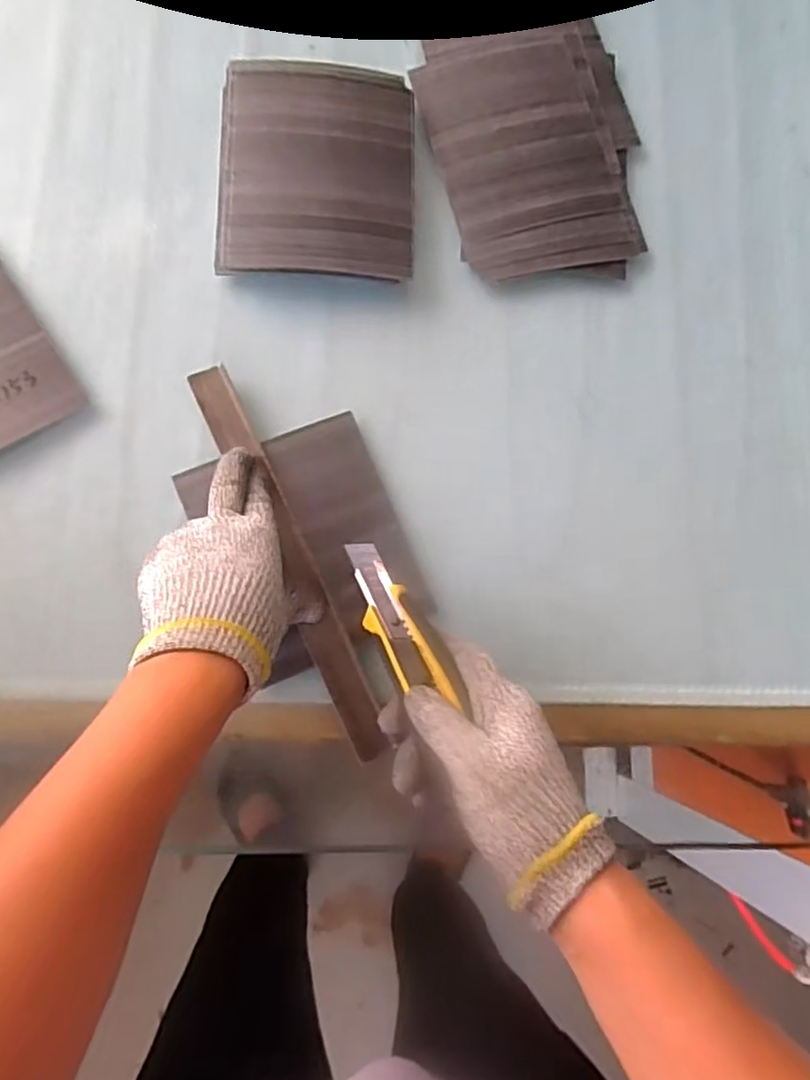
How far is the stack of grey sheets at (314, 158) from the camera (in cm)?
49.1
